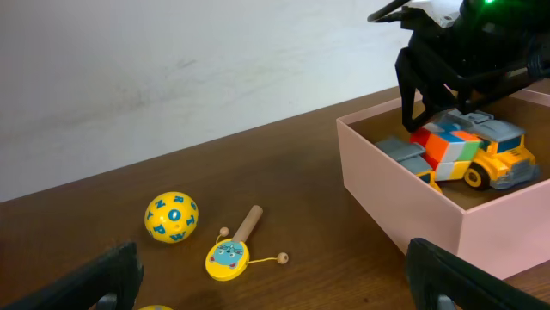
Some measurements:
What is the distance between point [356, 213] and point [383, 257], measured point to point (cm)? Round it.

approximately 7 cm

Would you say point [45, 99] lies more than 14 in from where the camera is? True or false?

true

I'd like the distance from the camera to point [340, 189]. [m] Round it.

approximately 0.38 m

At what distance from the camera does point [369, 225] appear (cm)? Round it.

approximately 32 cm

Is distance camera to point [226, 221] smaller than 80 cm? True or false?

true

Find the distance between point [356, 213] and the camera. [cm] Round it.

approximately 34 cm

